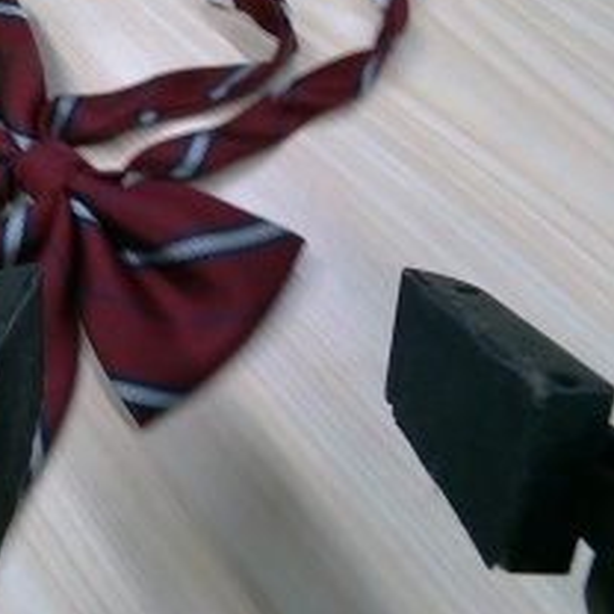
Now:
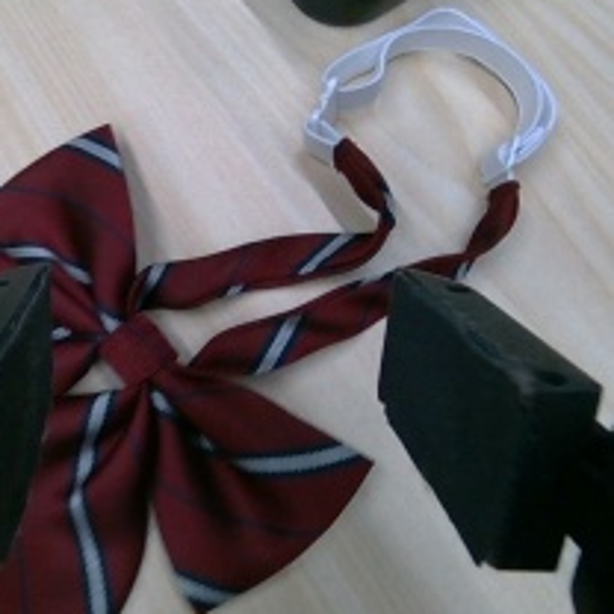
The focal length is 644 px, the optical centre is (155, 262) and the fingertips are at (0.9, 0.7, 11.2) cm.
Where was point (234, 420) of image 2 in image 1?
[159, 212]
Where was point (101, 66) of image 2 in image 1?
out of view
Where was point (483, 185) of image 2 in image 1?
[377, 10]
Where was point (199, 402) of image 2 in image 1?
[121, 201]
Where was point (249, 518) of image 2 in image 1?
[184, 317]
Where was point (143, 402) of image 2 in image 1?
[63, 211]
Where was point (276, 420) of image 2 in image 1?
[201, 206]
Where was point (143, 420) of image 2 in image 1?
[64, 228]
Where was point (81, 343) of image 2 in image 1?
out of view
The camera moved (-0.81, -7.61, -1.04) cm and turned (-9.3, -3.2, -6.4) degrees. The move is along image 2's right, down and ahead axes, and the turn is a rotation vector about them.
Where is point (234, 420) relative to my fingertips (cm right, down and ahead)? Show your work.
Same point in image 1: (159, 212)
Lens distortion: small
Without the rotation = (159, 212) rotated by (9.3, 3.2, 6.4) degrees = (207, 107)
Shift in y = 107 − 420 = -313 px
Pixels from centre = 107 − 262 = -155 px
Depth = (focal length × move down − pixels from centre × move ahead) / shift = (644 × (-7.61) − (-155) × (-1.04)) / (-313) = (-4900.84 − 161.2) / (-313) = -5062.04 / (-313) = 16.2 cm
Right of the camera = (x − centre x) × depth / focal length = (234 − 155) × 16.2 / 644 = 2.0 cm
Down from the camera = (y − centre y) × depth / focal length = (420 − 262) × 16.2 / 644 = 4.0 cm
Offset = (right, down, depth) − fingertips = (2.0, 4.0, 16.2) − (0.9, 0.7, 11.2) = (1.1, 3.3, 5.0) cm
Would the fingertips close on that exact spot? no
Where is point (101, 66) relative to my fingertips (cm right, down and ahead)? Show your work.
Same point in image 1: out of view, so can't triangulate
Depth ≈ 20.5 cm
Right of the camera = (x − centre x) × depth / focal length = (101 − 155) × 20.5 / 644 = -1.7 cm
Down from the camera = (y − centre y) × depth / focal length = (66 − 262) × 20.5 / 644 = -6.2 cm
Offset = (right, down, depth) − fingertips = (-1.7, -6.2, 20.5) − (0.9, 0.7, 11.2) = (-2.6, -6.9, 9.3) cm
Would the fingertips close on that exact spot? no
